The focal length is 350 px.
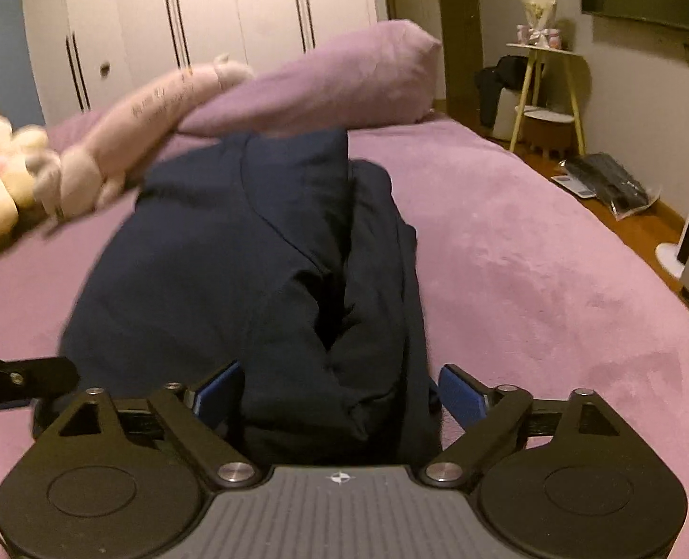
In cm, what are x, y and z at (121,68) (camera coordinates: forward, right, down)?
(172.3, -149.1, -143.4)

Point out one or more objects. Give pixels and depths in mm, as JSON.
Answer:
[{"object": "floor", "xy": [640, 231], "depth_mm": 1186}, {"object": "side table", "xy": [549, 115], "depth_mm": 1656}, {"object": "wardrobe", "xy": [194, 27], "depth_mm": 1681}]

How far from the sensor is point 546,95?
1807 millimetres

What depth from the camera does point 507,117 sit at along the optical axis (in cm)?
193.7

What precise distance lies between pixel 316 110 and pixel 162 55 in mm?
1913

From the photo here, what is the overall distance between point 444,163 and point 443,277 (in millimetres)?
272

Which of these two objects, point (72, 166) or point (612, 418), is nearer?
point (612, 418)

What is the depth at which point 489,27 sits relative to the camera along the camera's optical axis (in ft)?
7.369

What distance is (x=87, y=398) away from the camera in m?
0.070

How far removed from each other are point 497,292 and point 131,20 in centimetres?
262.8

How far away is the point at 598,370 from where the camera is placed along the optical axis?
0.190 m

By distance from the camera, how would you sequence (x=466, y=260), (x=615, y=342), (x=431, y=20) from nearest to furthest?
(x=615, y=342) < (x=466, y=260) < (x=431, y=20)

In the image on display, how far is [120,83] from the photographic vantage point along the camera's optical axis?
5.845 feet

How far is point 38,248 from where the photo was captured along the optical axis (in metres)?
0.566

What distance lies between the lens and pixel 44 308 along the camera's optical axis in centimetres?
35.2

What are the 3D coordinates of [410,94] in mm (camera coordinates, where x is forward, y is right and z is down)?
(678, 142, -397)

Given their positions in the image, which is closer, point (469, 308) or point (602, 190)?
point (469, 308)

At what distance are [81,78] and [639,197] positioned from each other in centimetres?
345.7
